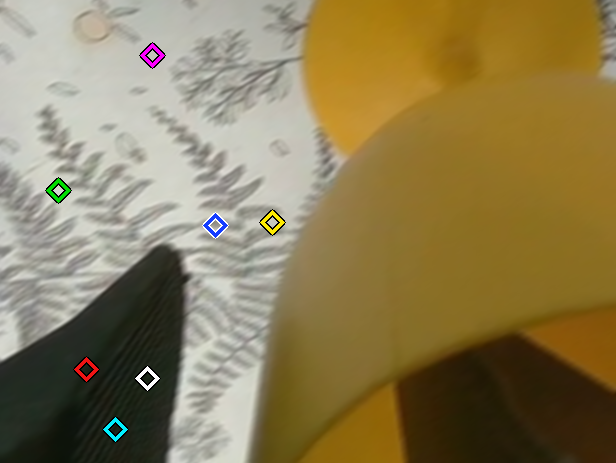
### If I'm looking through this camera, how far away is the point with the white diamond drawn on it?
~11.3 centimeters

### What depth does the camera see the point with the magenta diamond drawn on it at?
~23.8 centimeters

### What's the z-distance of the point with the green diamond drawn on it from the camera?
~25.7 centimeters

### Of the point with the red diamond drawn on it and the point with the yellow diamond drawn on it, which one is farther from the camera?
the point with the yellow diamond drawn on it

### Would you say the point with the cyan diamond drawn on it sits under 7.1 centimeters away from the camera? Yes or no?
no

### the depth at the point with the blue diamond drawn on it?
~26.2 centimeters

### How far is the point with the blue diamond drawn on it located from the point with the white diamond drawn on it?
~15.0 centimeters

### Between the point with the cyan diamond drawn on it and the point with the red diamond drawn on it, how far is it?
~0.6 centimeters

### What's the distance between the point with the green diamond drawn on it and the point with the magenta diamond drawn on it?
~4.7 centimeters

